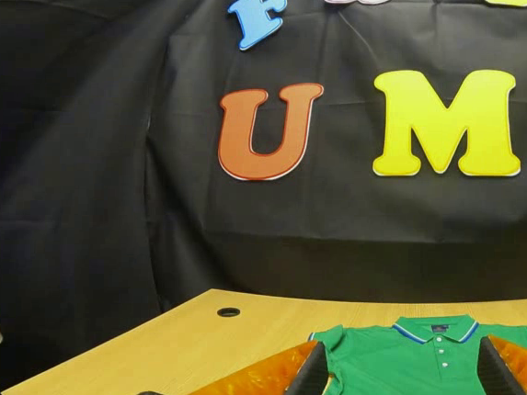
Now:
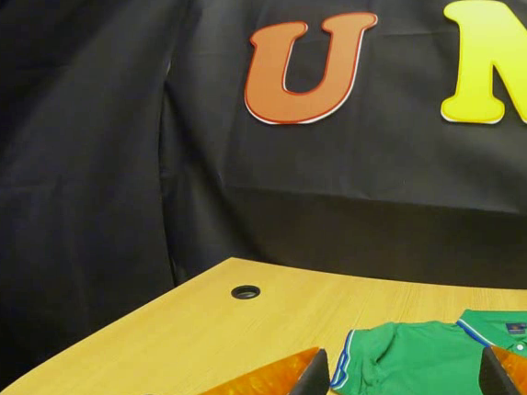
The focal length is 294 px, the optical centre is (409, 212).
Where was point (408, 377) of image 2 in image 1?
[354, 360]
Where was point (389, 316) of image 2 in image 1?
[341, 323]
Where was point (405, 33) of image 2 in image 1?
[344, 102]
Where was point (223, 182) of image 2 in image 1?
[204, 226]
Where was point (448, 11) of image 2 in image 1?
[377, 82]
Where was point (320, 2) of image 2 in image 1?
[277, 69]
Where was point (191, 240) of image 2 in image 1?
[176, 276]
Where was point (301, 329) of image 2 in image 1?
[274, 336]
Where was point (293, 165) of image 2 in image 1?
[261, 213]
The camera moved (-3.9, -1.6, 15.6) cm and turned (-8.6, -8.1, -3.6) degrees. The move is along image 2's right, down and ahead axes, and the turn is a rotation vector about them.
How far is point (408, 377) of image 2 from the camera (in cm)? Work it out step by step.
Same point in image 1: (354, 360)
Lens distortion: too large to triangulate
Depth ≈ 28.4 cm
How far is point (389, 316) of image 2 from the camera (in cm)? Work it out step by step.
Same point in image 1: (341, 323)
Lens distortion: too large to triangulate
Depth ≈ 42.1 cm
